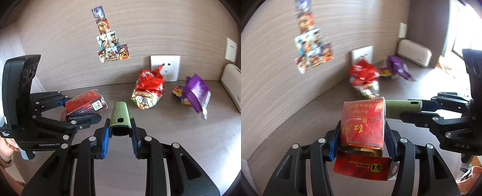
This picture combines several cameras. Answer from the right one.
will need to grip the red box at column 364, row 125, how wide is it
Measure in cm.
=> 4.5 centimeters
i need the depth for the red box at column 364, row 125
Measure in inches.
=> 3.3 inches
